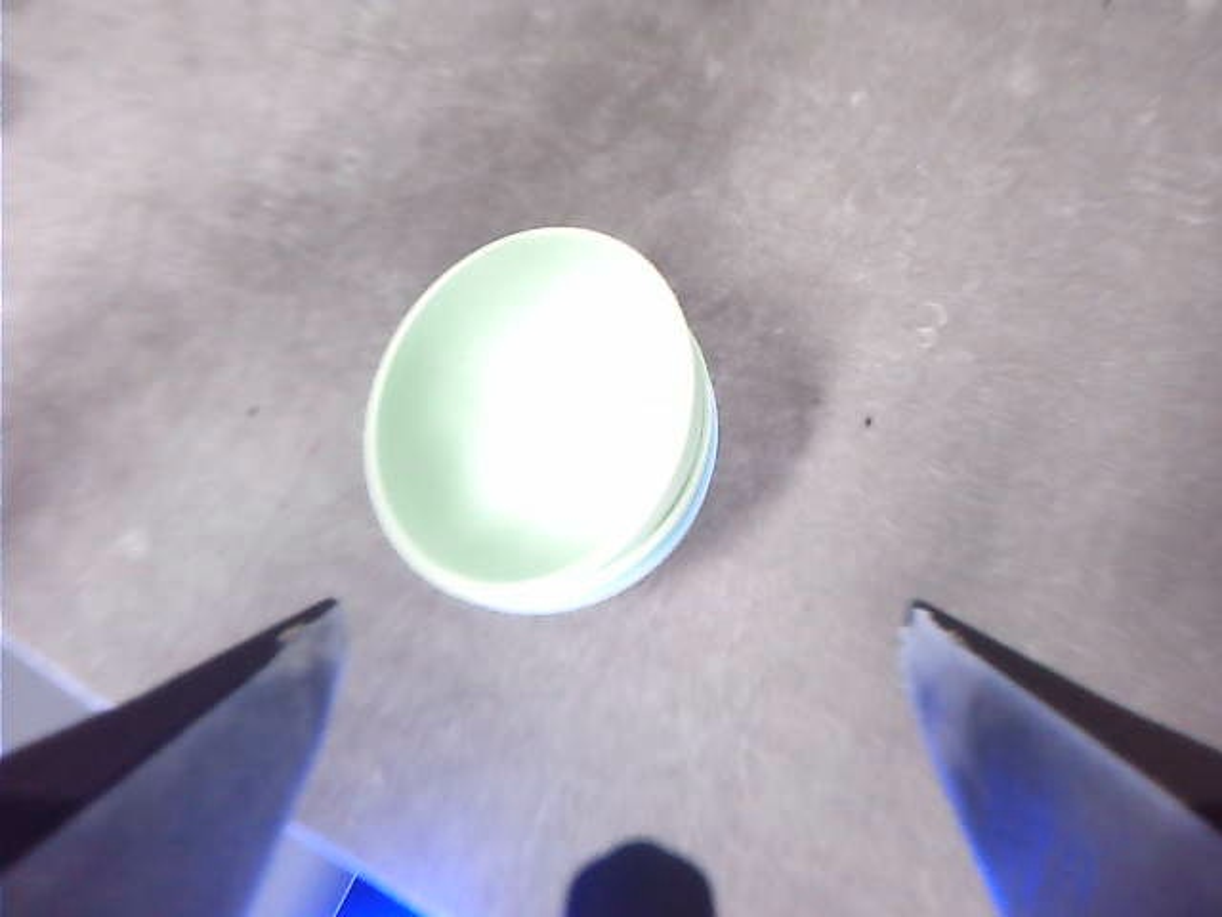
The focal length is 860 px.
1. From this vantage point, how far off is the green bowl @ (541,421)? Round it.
Depth: 37 centimeters.
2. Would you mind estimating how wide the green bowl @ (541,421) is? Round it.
Probably around 13 centimeters.
